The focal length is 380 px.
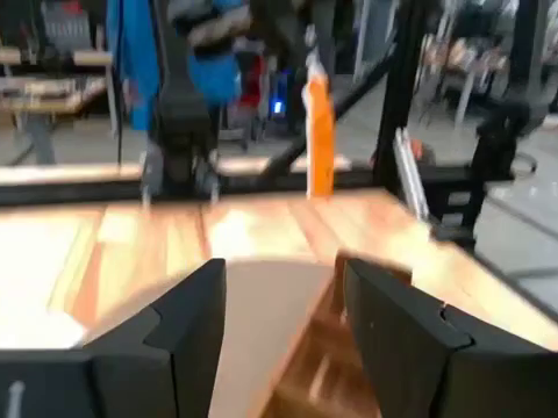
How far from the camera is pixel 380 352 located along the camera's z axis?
0.083 m

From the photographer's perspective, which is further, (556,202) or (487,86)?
(487,86)

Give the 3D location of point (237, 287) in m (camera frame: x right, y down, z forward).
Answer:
(-0.046, 0.086, 0.410)

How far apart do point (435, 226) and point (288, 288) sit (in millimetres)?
276

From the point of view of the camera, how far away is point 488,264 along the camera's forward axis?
49.3cm

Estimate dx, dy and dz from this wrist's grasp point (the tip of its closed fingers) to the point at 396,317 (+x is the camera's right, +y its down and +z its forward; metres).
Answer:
(0.021, 0.001, -0.034)

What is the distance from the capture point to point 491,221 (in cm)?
256.2

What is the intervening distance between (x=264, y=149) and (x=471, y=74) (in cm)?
274.1

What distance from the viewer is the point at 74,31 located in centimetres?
328.4

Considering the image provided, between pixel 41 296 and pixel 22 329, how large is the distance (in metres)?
0.047

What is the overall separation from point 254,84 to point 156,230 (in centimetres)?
324.8

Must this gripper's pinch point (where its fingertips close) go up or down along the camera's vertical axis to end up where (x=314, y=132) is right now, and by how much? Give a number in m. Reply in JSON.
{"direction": "up", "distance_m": 0.066}

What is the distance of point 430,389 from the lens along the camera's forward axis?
66 millimetres

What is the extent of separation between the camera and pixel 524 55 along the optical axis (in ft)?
2.147

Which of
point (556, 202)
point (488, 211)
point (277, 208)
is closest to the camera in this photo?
point (277, 208)

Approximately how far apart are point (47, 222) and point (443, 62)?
514.4 cm

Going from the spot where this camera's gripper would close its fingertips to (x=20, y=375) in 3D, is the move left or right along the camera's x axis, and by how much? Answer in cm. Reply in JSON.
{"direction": "left", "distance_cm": 2.6}

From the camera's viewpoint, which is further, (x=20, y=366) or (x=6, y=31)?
(x=6, y=31)

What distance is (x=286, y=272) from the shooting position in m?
0.441

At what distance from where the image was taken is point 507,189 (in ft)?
10.133

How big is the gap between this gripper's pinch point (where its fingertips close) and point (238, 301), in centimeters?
29.3

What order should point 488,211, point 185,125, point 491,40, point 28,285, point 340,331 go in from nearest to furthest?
point 340,331 → point 28,285 → point 185,125 → point 488,211 → point 491,40

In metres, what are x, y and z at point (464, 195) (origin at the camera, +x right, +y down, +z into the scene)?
(0.352, -0.025, 0.740)

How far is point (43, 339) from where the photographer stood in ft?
1.059

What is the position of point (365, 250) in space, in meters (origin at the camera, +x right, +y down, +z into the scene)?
(0.113, 0.054, 0.503)

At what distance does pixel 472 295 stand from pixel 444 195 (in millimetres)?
336

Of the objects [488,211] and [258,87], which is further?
[258,87]
